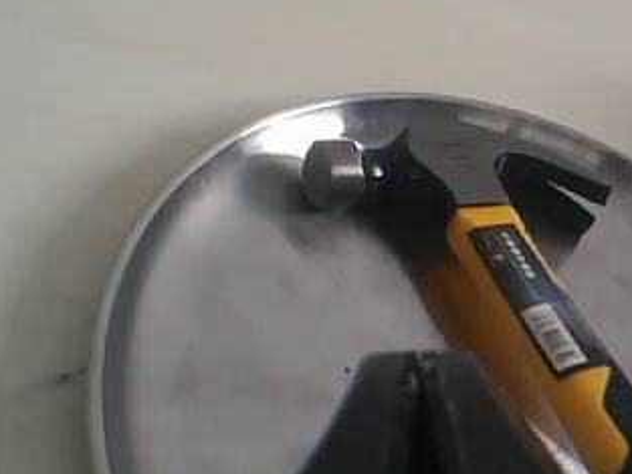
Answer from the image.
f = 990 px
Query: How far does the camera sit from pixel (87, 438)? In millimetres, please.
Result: It's 267 millimetres away.
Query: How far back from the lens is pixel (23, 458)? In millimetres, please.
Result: I'd say 259 millimetres.
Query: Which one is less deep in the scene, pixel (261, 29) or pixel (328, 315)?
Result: It's pixel (328, 315).
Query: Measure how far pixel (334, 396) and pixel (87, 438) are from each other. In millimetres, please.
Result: ~69 millimetres
